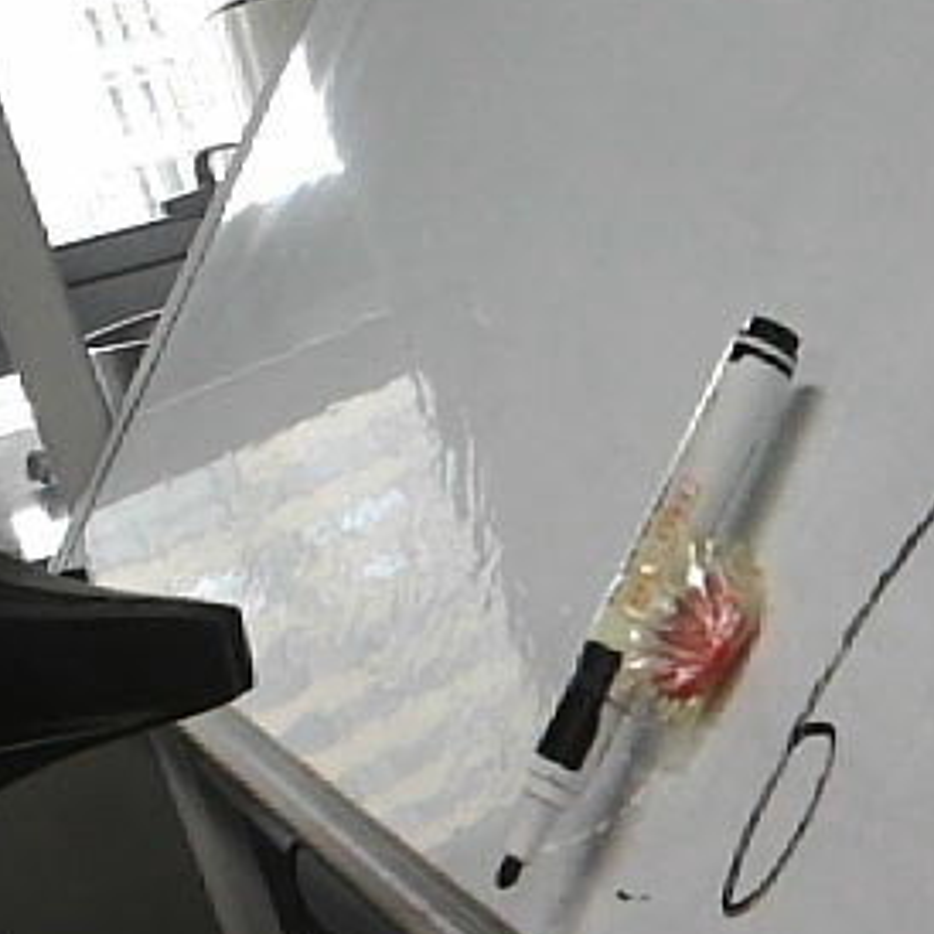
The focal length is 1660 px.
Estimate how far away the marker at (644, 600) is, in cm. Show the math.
Physical size: about 14.2 cm
Endpoints: (501, 889), (783, 324)
Size in pixels = sqrt((783 - 501)^2 + (889 - 324)^2) = 631 px
Distance = focal length * physical size / size in pixels = 1660 * 14.2 / 631 = 37.4 cm
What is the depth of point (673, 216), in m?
0.464
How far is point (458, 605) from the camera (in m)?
0.494
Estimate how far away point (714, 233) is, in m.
0.441
